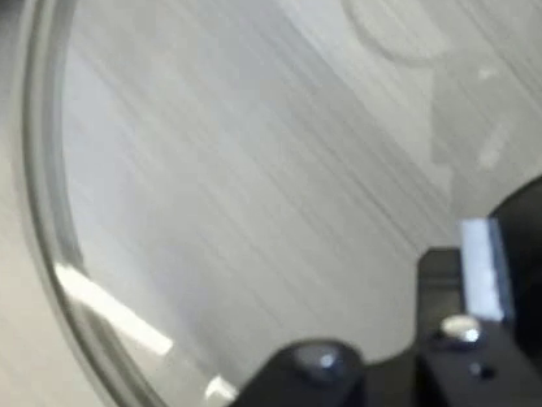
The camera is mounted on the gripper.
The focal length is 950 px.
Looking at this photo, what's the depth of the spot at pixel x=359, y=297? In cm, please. 30.9
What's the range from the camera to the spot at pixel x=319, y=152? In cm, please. 29.7
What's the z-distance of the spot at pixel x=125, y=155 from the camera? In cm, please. 31.8
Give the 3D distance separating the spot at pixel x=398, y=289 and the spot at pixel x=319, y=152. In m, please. 0.050
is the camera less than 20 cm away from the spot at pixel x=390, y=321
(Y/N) N
